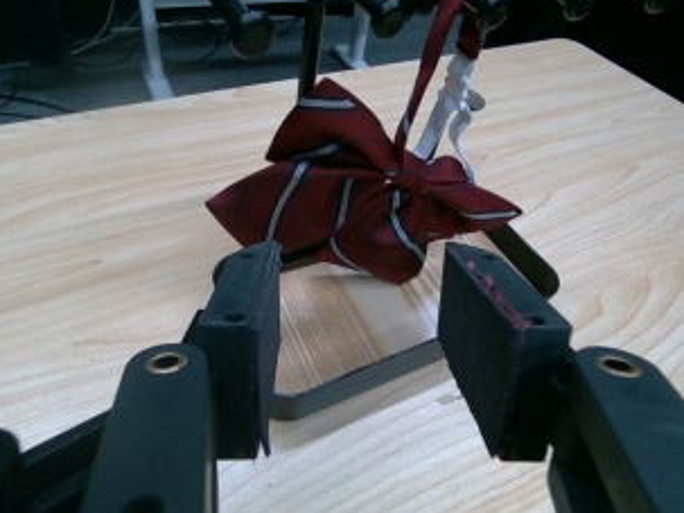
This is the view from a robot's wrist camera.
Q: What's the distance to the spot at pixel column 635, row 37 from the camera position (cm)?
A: approx. 107.6 centimetres
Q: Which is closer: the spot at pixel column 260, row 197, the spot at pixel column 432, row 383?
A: the spot at pixel column 260, row 197
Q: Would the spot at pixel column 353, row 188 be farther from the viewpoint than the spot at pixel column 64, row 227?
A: no
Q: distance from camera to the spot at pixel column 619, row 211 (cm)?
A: approx. 41.6 centimetres
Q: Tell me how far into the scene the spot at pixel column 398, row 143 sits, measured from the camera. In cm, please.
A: approx. 22.2 centimetres
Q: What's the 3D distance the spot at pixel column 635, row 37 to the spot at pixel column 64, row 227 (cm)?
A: approx. 119.7 centimetres
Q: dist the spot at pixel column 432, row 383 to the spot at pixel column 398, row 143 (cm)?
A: approx. 14.0 centimetres
